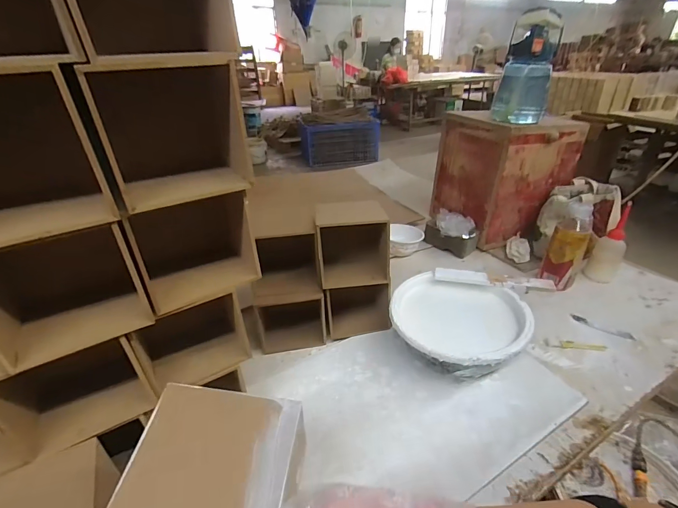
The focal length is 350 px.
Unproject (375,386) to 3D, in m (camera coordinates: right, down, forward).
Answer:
(0.056, 0.203, 0.534)

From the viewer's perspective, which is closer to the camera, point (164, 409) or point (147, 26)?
point (164, 409)

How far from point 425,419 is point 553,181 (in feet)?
2.316

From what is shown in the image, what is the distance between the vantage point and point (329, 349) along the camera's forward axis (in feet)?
2.005

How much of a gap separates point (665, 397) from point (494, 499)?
1318mm

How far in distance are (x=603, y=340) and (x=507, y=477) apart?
35.6 centimetres

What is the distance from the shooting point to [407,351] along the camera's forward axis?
1.954ft

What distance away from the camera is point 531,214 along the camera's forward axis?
87.7cm

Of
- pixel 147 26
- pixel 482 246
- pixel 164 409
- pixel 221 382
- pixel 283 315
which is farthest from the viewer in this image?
pixel 482 246

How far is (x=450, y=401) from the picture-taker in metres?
0.504

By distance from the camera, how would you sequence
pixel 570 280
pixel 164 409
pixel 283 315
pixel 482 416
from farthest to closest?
pixel 570 280 > pixel 283 315 > pixel 482 416 > pixel 164 409

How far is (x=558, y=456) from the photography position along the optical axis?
435mm

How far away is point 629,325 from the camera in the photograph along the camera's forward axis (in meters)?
0.627

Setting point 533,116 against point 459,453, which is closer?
point 459,453

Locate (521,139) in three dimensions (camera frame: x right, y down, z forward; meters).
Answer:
(0.414, -0.258, 0.778)

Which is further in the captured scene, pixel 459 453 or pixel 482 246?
pixel 482 246

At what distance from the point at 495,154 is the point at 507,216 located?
0.529 feet

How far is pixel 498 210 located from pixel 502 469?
1.968ft

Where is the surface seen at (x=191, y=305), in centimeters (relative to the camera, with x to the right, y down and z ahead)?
(-15.3, 5.4, 37.4)

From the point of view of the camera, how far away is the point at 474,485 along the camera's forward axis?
1.337 feet

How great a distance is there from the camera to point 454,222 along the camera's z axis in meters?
0.867

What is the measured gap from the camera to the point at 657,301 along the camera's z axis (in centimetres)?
71.1

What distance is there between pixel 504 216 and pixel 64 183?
0.845 m
